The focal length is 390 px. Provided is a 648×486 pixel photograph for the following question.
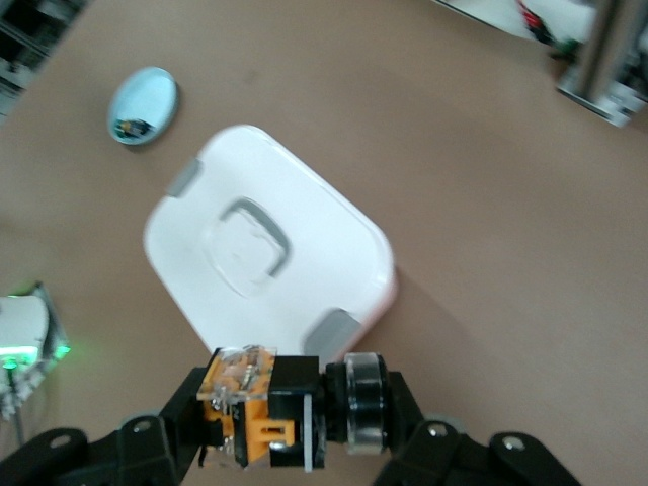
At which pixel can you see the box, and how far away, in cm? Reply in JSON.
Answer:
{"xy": [268, 268], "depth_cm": 44.1}

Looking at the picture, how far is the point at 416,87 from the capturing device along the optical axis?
0.611 m

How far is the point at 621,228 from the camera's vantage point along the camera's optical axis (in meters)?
0.461

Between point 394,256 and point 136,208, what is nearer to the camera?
point 394,256

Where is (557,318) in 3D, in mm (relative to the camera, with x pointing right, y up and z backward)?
(276, -88, -465)

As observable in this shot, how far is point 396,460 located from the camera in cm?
9.3

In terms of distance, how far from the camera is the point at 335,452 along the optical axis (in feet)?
1.709

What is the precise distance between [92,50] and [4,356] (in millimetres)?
768

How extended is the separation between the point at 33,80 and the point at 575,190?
134.9cm

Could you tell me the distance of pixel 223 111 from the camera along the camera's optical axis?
76.7cm

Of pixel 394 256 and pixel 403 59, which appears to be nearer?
pixel 394 256

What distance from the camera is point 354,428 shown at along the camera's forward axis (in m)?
0.130

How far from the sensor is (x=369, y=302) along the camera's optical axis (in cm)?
39.4

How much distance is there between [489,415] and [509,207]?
264 millimetres

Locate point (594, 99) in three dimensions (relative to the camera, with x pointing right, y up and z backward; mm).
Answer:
(341, 184, -492)

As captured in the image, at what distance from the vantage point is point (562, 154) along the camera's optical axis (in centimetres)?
50.6

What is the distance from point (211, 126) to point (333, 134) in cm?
27.3

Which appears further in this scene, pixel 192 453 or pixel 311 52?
pixel 311 52

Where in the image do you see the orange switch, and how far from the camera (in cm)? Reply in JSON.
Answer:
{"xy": [262, 407], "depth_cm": 12.6}
